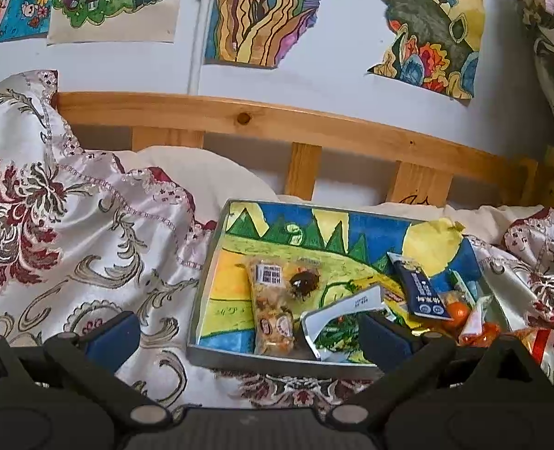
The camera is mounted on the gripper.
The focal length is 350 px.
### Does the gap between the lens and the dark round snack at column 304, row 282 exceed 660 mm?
Nope.

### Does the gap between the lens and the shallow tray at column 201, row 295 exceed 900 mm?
Nope.

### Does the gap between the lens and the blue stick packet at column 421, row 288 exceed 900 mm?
Nope.

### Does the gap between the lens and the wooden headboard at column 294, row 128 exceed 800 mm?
Nope.

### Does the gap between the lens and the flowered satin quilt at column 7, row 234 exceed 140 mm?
Yep.

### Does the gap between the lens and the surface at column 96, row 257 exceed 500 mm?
Nope.

